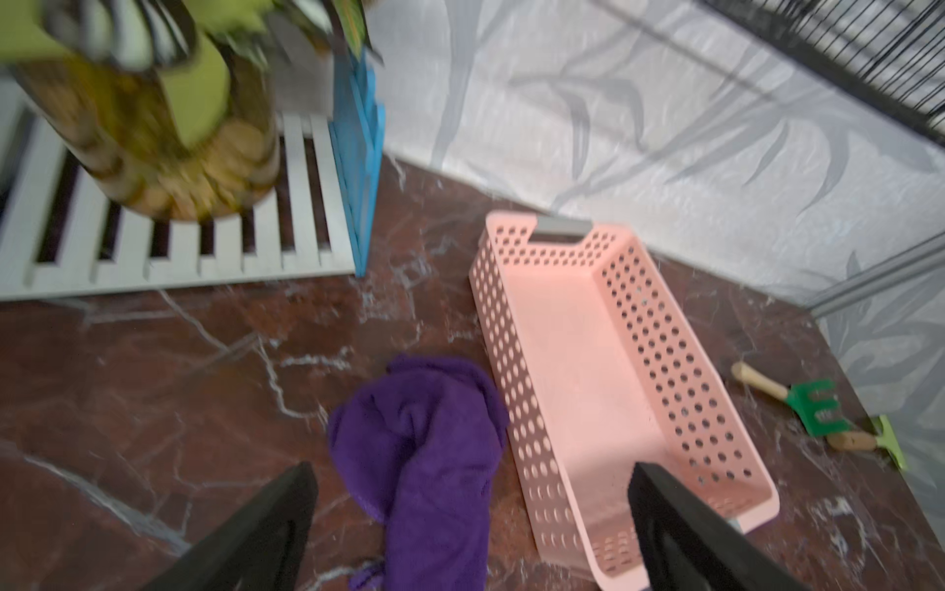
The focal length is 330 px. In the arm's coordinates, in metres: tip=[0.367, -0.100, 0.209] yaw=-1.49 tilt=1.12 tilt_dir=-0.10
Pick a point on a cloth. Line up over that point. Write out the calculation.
Cloth: pixel (418, 432)
Spot straight below the gripper: (378, 521)
Error right in the picture ≈ 0.020 m
Error up in the picture ≈ 0.056 m
Picture right, in the arm's axes = (cos(yaw), sin(yaw)) = (cos(-1.49), sin(-1.49)) = (0.081, -0.997)
Picture up, in the arm's axes = (-sin(yaw), cos(yaw)) = (0.997, 0.081)
Move = error right × picture right + error up × picture up = 0.020 × (0.081, -0.997) + 0.056 × (0.997, 0.081) = (0.057, -0.015) m
Target = tip + move = (0.367, -0.100) + (0.057, -0.015) = (0.424, -0.115) m
Distance to move = √(0.057² + (-0.015)²) = 0.059 m
Lined up before moving (within 0.02 m)? 0.059 ≥ 0.02, so no
